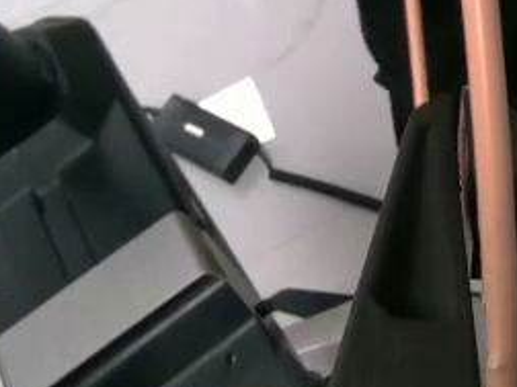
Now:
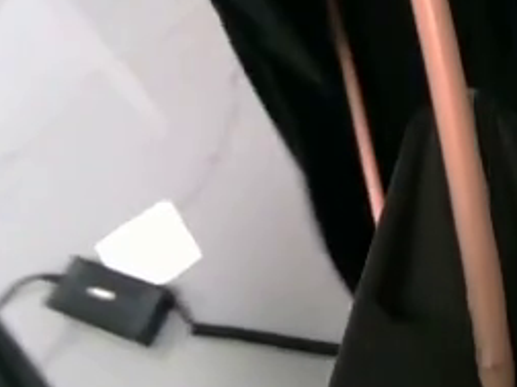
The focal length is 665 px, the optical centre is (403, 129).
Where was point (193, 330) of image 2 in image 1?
[272, 175]
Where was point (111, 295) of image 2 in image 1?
[202, 133]
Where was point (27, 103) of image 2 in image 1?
out of view
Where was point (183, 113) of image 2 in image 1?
out of view
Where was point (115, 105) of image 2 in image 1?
out of view
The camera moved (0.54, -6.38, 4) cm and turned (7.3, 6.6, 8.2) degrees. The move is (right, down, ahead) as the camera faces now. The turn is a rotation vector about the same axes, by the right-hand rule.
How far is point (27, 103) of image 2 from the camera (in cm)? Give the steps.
In image 1: out of view, so can't triangulate
Estimated depth ≈ 144.4 cm
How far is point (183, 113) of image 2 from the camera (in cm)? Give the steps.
In image 1: out of view, so can't triangulate
Estimated depth ≈ 137.5 cm
